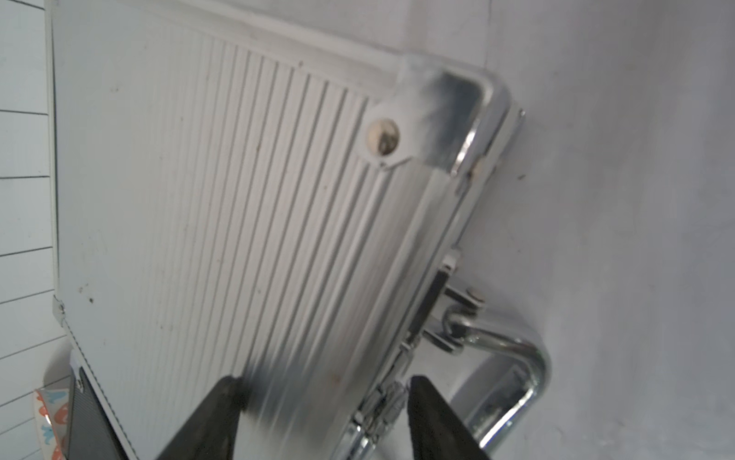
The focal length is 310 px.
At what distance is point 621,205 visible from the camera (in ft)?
0.31

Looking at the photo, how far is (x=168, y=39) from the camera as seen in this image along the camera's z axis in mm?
87

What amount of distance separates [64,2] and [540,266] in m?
0.22

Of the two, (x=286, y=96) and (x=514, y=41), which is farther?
(x=514, y=41)

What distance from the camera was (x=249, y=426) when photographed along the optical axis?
0.301 feet

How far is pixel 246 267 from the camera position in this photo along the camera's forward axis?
0.08 m

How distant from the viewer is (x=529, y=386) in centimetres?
11.1

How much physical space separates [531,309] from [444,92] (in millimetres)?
79

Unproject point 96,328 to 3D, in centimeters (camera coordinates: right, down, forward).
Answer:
(-14.1, 4.8, 14.7)

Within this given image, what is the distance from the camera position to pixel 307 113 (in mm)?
68

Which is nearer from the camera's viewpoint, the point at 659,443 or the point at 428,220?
the point at 428,220

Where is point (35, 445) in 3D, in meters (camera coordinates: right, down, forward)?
(-0.463, 0.280, 0.389)

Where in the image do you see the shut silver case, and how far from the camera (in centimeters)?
(206,178), 8.7 centimeters

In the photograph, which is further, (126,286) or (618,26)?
(126,286)

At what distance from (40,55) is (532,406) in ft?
1.24

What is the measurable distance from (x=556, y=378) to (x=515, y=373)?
1.1cm

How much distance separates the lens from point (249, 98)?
0.07 meters

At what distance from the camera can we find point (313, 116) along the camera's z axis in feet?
0.22
